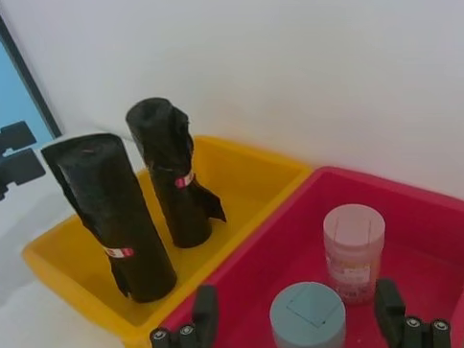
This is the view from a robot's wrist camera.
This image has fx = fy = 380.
What does the pink-lidded jar at (x=353, y=227) measure across?
A. 4.4 cm
B. 9.2 cm
C. 6.3 cm
D. 13.4 cm
A
Give the true size of the pink-lidded jar at (x=353, y=227) along its longest axis.
A. 8.8 cm
B. 4.4 cm
C. 17.5 cm
D. 2.2 cm
A
